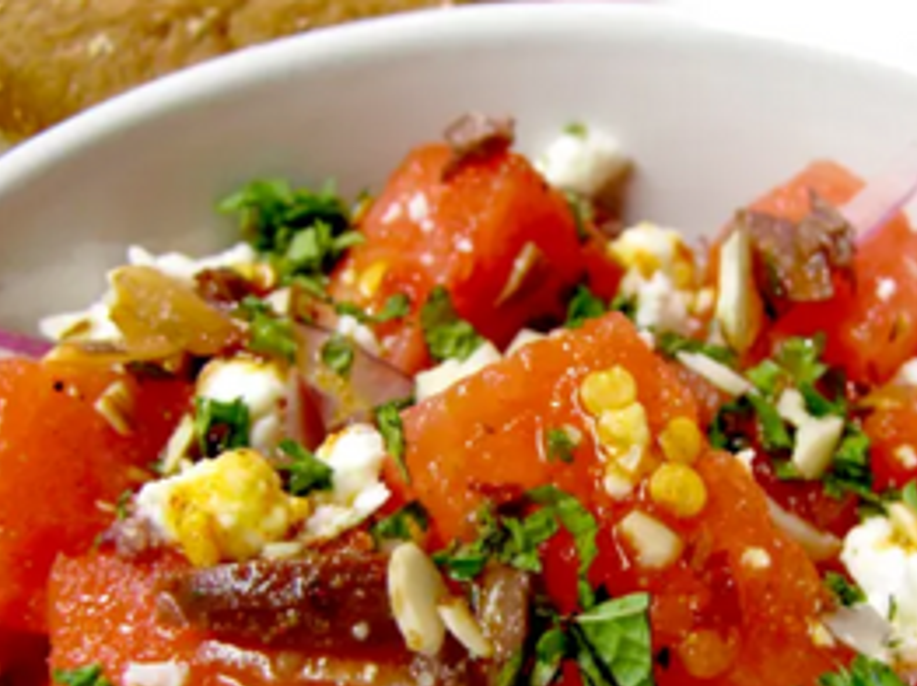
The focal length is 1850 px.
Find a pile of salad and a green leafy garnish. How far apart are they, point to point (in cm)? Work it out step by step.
Pile of salad: pixel (526, 631), depth ≈ 16.8 cm
Green leafy garnish: pixel (292, 225), depth ≈ 22.8 cm
Gap in the image plane ≈ 5.6 cm
Depth gap = 22.8 - 16.8 = 6.0 cm
Total distance = sqrt(gap in the image plane^2 + depth gap^2) = sqrt(5.6^2 + 6.0^2) = 8.2 cm
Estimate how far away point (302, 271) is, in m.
0.22
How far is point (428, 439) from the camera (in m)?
0.18
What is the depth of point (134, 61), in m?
0.29
